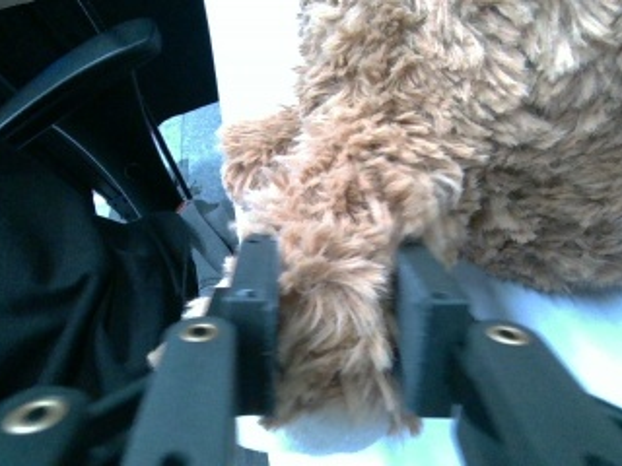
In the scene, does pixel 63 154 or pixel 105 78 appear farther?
pixel 63 154

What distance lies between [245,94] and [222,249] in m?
0.14

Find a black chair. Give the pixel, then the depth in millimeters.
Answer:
(70, 66), 417 millimeters

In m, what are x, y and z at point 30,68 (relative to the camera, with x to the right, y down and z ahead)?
(-0.324, -0.189, 0.465)

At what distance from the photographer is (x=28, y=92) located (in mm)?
420

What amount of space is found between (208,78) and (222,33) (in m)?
0.97

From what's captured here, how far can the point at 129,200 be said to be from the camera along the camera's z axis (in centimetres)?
55.4

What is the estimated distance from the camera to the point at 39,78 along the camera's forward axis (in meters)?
0.43

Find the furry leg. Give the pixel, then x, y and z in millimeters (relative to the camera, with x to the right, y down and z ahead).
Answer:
(339, 292), at (6, 12, 89)

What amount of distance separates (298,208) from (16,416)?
0.06m

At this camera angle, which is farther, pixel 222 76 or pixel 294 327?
pixel 222 76

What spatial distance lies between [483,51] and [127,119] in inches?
18.33

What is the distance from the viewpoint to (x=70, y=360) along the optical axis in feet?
0.81

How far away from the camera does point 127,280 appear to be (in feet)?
1.01

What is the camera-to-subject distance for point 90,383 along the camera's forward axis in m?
0.25

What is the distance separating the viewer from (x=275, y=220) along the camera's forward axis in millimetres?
97

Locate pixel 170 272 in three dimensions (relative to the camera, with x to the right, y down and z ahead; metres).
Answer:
(-0.116, 0.033, 0.340)

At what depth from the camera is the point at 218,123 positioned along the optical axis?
1.65 m

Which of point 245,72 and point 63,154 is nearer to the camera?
point 245,72
